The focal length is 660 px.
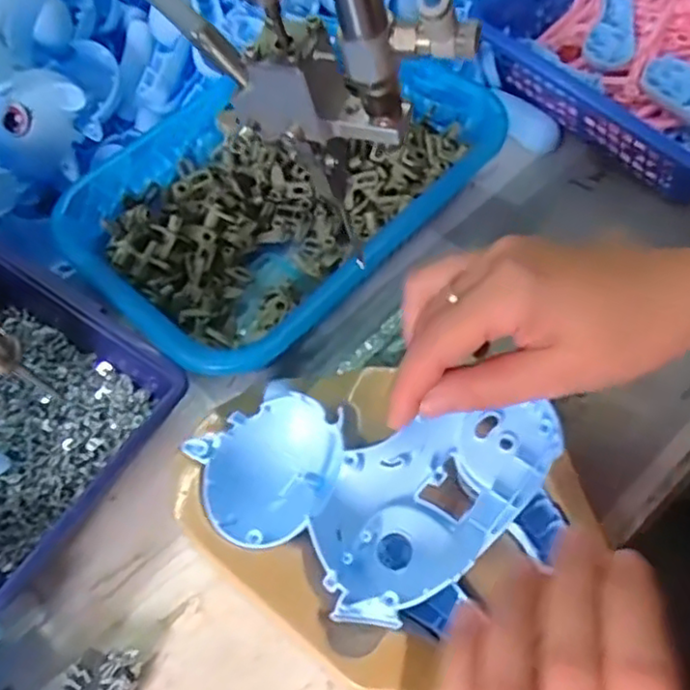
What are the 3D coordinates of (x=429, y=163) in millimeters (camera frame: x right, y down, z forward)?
(54, -115, 421)

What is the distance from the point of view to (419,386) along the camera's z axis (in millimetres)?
272

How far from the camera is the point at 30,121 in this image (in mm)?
424

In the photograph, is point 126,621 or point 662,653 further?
point 126,621

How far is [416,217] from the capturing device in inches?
15.60

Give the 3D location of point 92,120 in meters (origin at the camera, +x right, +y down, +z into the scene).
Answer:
(-0.168, -0.150, 0.442)

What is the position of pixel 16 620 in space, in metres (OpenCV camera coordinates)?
(-0.168, 0.141, 0.340)

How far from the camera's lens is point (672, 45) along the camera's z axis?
0.484 meters

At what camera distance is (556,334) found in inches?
10.31

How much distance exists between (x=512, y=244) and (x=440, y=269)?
3.7 cm

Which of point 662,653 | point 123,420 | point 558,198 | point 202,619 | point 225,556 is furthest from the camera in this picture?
point 558,198

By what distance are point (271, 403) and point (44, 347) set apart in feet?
0.506

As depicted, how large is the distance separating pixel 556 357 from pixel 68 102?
0.345m

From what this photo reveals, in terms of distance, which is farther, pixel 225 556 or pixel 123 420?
pixel 123 420

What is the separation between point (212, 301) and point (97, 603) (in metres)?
0.176

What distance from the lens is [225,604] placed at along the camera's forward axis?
33.3cm

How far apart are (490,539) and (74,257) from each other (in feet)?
0.902

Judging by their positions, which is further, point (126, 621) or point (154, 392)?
point (154, 392)

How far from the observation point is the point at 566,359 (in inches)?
10.46

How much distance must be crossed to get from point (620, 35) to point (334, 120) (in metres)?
0.368

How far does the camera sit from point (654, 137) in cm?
38.2

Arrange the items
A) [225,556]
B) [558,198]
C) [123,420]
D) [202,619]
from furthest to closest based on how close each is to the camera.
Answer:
[558,198], [123,420], [202,619], [225,556]

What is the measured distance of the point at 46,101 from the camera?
1.381 feet
